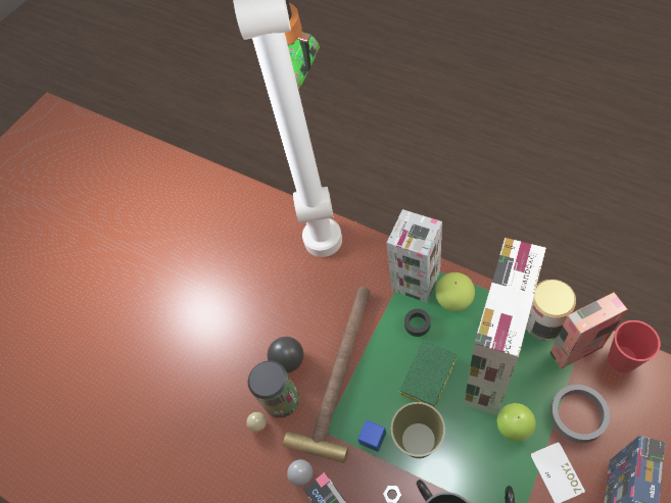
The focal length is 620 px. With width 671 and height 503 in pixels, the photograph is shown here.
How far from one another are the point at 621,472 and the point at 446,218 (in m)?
1.264

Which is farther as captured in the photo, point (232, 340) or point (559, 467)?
point (232, 340)

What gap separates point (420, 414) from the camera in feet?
3.427

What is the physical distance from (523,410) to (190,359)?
0.619 m

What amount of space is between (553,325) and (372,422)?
35.5 centimetres

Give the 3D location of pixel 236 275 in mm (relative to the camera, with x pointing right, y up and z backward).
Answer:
(-202, -50, -1276)

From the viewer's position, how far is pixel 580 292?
1.893m

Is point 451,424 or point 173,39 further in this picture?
point 173,39

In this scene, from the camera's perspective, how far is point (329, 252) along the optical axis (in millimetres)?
1257

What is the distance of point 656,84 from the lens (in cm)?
227.1

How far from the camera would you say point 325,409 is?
3.561 feet

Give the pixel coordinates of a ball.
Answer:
(256, 421)

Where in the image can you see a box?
(502, 324)

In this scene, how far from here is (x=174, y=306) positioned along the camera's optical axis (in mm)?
1259

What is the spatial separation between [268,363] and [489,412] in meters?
0.393

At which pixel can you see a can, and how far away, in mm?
(274,389), 1015 mm

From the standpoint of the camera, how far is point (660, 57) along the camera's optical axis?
2.334m

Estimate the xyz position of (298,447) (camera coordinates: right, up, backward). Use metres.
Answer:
(-0.063, -0.335, -1.061)

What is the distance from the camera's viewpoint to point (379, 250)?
1.263 metres

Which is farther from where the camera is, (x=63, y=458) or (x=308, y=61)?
(x=308, y=61)
